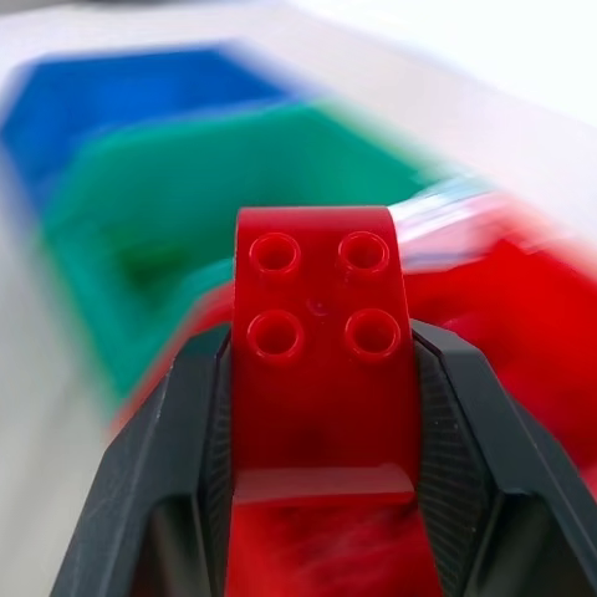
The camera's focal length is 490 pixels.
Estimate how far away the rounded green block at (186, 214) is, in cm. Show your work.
Physical size ≈ 16.7 cm
Edges: (71, 295), (337, 111)
Size in the image = √((337 - 71)² + (295 - 111)²) = 323 px
Depth = focal length × physical size / size in the image = 490 × 16.7 / 323 = 25.3 cm
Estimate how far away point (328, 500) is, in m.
0.083
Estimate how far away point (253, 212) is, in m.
0.095
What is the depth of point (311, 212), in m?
0.095
